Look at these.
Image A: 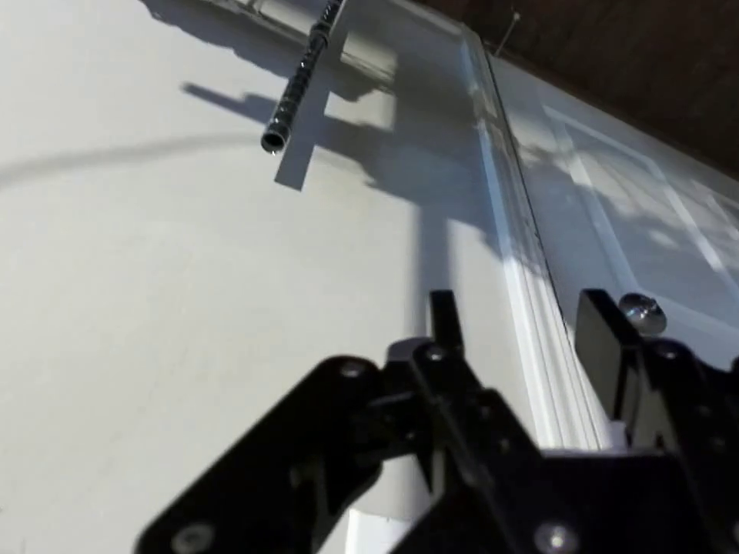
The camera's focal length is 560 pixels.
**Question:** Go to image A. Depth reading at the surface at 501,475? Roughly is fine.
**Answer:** I'd estimate 8 cm.

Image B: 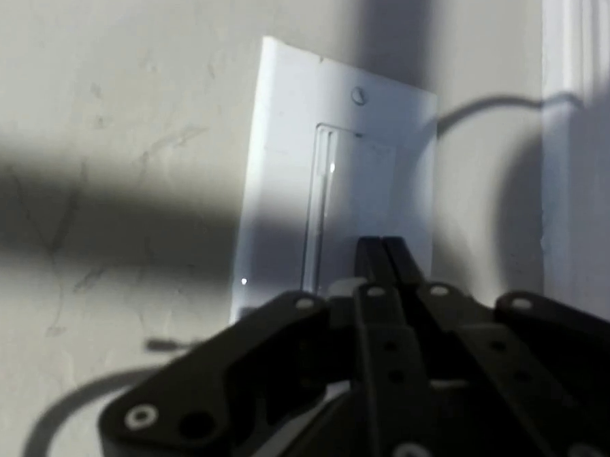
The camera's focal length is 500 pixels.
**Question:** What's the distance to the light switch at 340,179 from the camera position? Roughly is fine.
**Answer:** Roughly 19 cm from the viewpoint.

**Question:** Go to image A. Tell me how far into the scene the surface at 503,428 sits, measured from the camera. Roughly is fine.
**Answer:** It's about 9 cm away.

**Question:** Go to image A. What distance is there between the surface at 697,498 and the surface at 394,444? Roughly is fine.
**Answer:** Around 6 cm, point to point.

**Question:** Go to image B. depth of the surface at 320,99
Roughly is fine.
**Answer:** The camera is 19 cm from the surface at 320,99.

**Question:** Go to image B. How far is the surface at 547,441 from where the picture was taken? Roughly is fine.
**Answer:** 7 cm from the camera.

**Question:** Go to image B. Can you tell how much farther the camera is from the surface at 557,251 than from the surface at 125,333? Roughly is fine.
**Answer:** 9 cm, approximately.

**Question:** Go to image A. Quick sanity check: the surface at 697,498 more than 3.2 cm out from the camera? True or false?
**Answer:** True.

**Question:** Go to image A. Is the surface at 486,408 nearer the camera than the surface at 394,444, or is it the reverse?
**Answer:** the surface at 486,408

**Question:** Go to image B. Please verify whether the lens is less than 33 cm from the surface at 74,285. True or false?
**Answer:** True.

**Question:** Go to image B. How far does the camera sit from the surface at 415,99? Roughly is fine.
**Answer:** It's about 21 cm away.

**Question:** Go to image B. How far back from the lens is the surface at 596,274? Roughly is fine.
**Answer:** The surface at 596,274 sits about 25 cm away.

